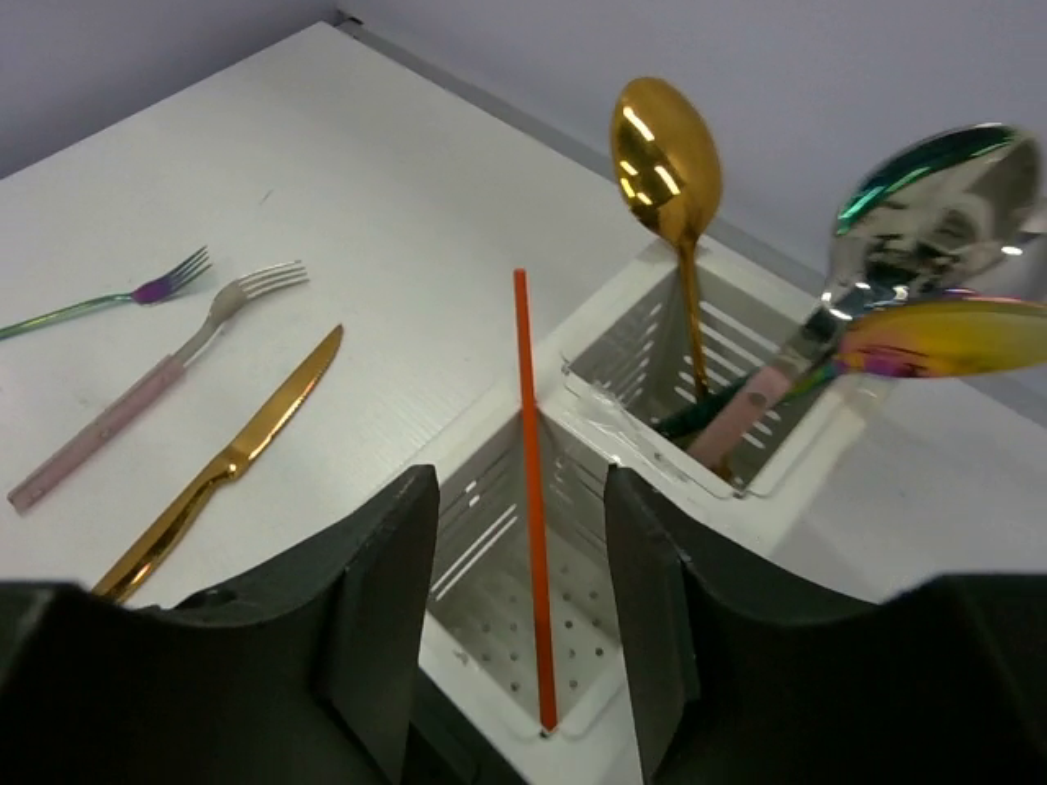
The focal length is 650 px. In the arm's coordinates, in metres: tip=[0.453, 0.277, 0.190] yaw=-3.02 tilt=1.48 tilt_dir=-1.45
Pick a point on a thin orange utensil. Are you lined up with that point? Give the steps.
Thin orange utensil: pixel (529, 404)
Spot straight below the gripper: (532, 664)
Offset right in the image ~ 0.002 m
Offset up in the image ~ 0.054 m
Image right, in the arm's axes = (cos(yaw), sin(yaw)) = (cos(-3.02), sin(-3.02)) = (-0.993, -0.121)
Image up, in the arm's axes = (-sin(yaw), cos(yaw)) = (0.121, -0.993)
Move = offset right * image right + offset up * image up = 0.002 * (-0.993, -0.121) + 0.054 * (0.121, -0.993) = (0.005, -0.054) m
Goal = tip + move = (0.453, 0.277) + (0.005, -0.054) = (0.458, 0.223) m
Distance to move = sqrt(0.005**2 + (-0.054)**2) = 0.054 m
Lined up (within 0.02 m)? 0.054 >= 0.02, so no
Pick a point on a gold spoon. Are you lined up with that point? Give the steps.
Gold spoon: pixel (663, 151)
Spot straight below the gripper: (532, 664)
Offset right in the image ~ 0.055 m
Offset up in the image ~ 0.149 m
Image right, in the arm's axes = (cos(yaw), sin(yaw)) = (cos(-3.02), sin(-3.02)) = (-0.993, -0.121)
Image up, in the arm's axes = (-sin(yaw), cos(yaw)) = (0.121, -0.993)
Move = offset right * image right + offset up * image up = 0.055 * (-0.993, -0.121) + 0.149 * (0.121, -0.993) = (-0.037, -0.155) m
Goal = tip + move = (0.453, 0.277) + (-0.037, -0.155) = (0.416, 0.122) m
Distance to move = sqrt((-0.037)**2 + (-0.155)**2) = 0.159 m
Lined up (within 0.02 m)? 0.159 >= 0.02, so no
